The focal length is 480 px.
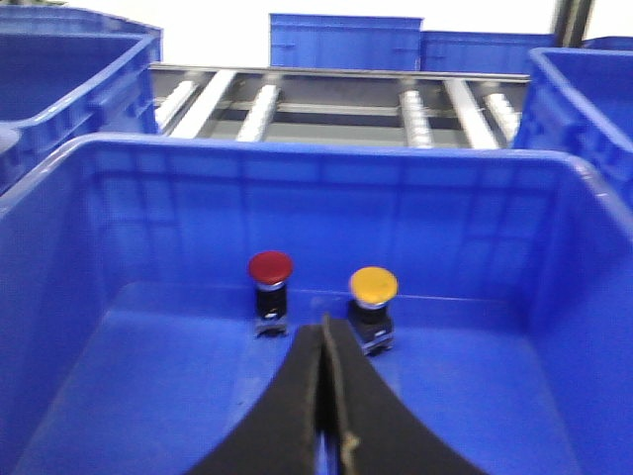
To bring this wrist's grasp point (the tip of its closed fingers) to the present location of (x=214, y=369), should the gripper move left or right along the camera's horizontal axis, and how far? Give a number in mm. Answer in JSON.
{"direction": "left", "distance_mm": 89}

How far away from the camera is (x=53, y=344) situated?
377 millimetres

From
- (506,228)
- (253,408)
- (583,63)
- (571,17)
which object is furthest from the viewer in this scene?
(571,17)

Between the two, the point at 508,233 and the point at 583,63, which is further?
the point at 583,63

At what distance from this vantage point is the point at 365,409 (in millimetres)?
77

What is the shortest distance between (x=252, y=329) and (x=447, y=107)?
0.666m

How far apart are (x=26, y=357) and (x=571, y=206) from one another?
0.417m

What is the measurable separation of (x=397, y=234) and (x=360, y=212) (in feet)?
0.132

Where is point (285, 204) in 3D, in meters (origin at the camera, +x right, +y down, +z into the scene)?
(-0.031, -0.020, 0.427)

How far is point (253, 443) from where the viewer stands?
6.9cm

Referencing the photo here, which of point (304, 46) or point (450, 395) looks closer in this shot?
point (450, 395)

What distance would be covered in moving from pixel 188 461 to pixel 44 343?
0.459 feet

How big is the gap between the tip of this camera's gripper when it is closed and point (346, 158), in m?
0.294

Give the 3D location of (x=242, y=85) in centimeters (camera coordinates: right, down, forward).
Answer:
(-15.0, -27.4, 94.1)

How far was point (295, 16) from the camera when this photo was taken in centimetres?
108.1

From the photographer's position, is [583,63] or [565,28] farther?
[565,28]

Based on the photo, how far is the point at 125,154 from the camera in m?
0.412

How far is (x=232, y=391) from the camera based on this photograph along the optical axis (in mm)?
384

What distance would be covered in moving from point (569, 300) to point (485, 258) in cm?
8.5

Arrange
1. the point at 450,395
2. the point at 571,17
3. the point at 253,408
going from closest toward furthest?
the point at 253,408
the point at 450,395
the point at 571,17

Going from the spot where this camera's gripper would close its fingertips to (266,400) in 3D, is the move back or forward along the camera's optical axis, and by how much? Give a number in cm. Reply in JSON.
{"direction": "back", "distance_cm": 3.6}

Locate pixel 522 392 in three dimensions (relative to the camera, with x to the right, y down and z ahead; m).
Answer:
(0.161, 0.131, 0.388)

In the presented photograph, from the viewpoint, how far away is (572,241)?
374 mm

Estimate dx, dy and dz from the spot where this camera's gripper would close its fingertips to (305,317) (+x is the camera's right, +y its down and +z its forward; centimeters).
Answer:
(-1.5, 5.2, 33.6)

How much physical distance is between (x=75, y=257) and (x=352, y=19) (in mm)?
874

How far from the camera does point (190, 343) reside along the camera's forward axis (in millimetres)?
427

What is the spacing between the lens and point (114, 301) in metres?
0.469
